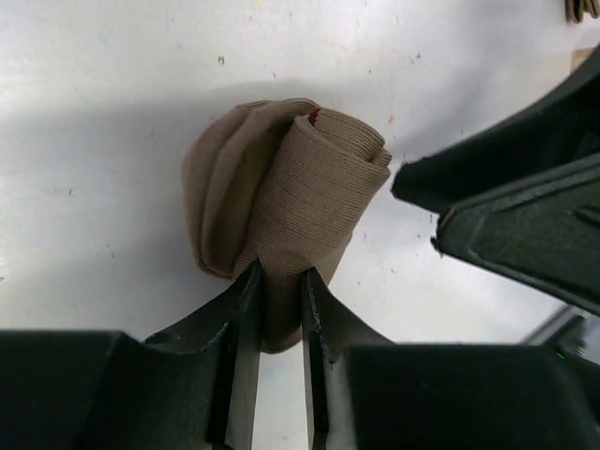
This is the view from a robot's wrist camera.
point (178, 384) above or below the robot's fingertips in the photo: below
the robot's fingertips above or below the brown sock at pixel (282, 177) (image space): below
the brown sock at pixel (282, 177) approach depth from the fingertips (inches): 0.6
